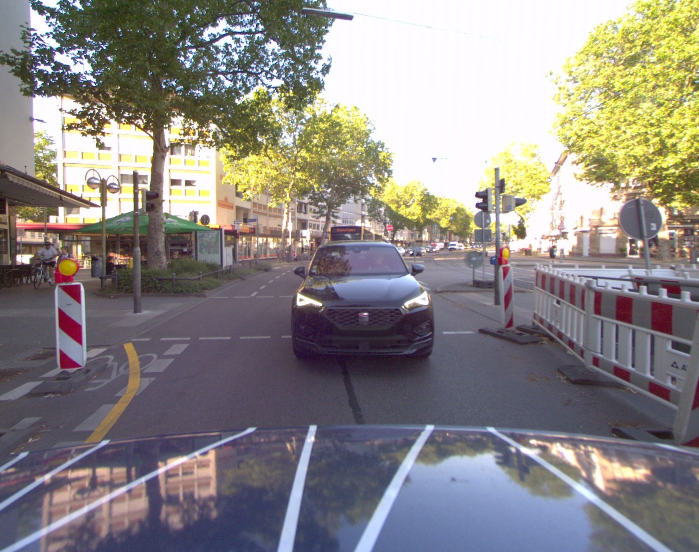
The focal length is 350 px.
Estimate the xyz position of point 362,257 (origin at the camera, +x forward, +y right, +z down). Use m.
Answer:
(5.65, 0.17, -0.30)

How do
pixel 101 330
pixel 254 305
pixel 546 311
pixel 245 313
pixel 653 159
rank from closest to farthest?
pixel 546 311, pixel 101 330, pixel 245 313, pixel 254 305, pixel 653 159

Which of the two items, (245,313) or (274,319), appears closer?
(274,319)

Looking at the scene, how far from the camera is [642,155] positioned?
84.2 feet

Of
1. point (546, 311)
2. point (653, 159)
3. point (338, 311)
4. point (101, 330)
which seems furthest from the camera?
point (653, 159)

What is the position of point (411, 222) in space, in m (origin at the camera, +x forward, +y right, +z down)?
(73.22, 12.39, -11.24)

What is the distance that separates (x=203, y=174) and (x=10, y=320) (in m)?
26.3

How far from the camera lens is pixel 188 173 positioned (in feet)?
98.4

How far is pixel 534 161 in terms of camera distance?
52.4 metres

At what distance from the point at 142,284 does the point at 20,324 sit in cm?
342

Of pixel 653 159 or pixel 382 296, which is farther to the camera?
pixel 653 159

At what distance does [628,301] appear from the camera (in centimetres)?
361

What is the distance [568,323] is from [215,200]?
104ft

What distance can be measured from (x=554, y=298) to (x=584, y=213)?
163 ft

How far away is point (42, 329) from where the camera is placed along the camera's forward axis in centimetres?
349

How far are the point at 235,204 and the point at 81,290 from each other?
80.9ft

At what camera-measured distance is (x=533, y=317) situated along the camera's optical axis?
579 cm

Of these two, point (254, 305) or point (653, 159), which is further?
point (653, 159)

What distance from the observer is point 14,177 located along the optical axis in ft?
27.7

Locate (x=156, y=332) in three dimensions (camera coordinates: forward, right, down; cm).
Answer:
(678, -398, 115)

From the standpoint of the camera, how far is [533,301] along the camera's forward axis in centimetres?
573

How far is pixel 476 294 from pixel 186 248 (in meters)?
27.3

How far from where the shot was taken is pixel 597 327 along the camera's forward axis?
391 cm
